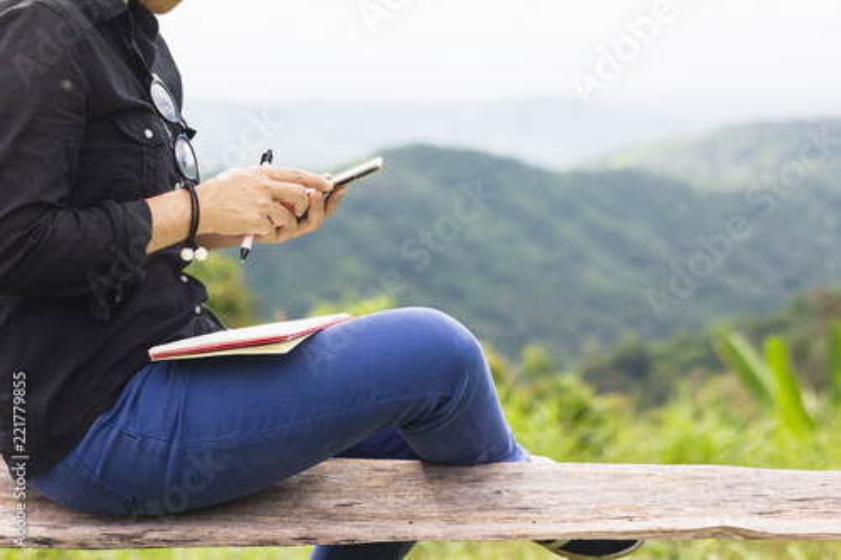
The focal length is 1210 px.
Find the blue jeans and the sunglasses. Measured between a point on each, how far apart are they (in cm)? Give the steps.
Blue jeans: at (290, 419), depth ≈ 128.5 cm
Sunglasses: at (175, 118), depth ≈ 141.1 cm
Difference in the image plane ≈ 36.6 cm
Depth difference = 141.1 − 128.5 = 12.6 cm
Total distance = √(difference in the image plane² + depth difference²) = √(36.6² + 12.6²) = 38.7 cm
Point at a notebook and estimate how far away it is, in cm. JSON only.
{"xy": [248, 338], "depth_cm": 127.3}
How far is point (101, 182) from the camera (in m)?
1.274
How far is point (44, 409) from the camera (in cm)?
126.6
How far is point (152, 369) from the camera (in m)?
1.302
